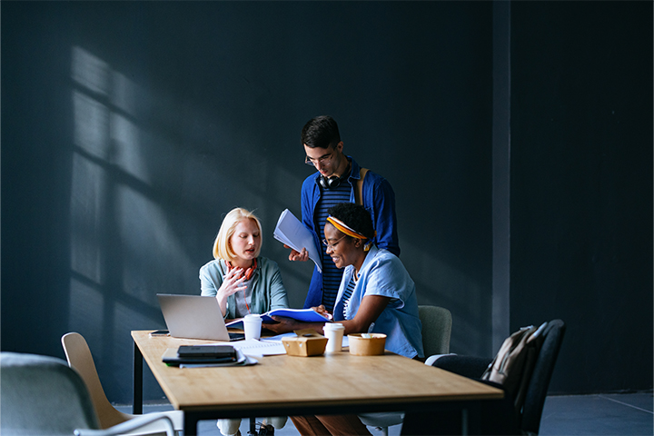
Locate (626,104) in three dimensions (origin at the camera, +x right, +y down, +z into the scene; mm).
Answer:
(2296, -875, 4340)

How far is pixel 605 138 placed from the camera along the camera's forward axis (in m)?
4.31

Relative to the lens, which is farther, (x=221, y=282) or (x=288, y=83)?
(x=288, y=83)

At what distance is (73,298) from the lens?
379 cm

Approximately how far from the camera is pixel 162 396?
390cm

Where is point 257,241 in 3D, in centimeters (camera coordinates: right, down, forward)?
(-35, 12, 282)

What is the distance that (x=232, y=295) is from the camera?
276 centimetres

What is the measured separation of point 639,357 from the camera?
4.31 m

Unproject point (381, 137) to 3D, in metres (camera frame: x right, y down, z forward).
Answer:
(0.41, -0.60, 4.21)

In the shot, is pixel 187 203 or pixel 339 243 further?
pixel 187 203

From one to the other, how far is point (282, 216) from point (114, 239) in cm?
187

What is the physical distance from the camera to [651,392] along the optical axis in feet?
14.1

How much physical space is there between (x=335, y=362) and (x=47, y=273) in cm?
281

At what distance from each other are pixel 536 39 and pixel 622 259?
5.89 ft

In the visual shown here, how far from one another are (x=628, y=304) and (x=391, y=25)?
2.78 metres

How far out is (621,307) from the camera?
4.31 meters

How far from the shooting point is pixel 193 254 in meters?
3.95

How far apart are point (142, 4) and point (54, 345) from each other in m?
2.39

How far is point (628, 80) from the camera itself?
14.3ft

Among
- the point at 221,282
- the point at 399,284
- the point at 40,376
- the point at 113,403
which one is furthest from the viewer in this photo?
the point at 113,403

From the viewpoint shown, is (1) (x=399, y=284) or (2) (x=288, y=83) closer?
(1) (x=399, y=284)

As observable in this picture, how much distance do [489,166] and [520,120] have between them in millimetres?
411

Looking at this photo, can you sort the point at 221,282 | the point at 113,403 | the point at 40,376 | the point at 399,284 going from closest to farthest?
the point at 40,376 → the point at 399,284 → the point at 221,282 → the point at 113,403
